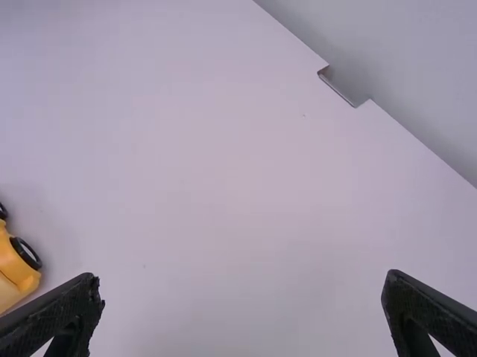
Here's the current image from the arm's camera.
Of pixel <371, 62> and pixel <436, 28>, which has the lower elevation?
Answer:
pixel <371, 62>
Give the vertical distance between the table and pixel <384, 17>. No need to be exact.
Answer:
7 cm
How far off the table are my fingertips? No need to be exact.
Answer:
13 cm
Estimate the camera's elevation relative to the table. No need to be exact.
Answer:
23 cm
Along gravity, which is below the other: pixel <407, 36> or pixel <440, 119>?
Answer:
pixel <440, 119>
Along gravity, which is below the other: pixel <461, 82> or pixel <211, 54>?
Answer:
pixel <211, 54>
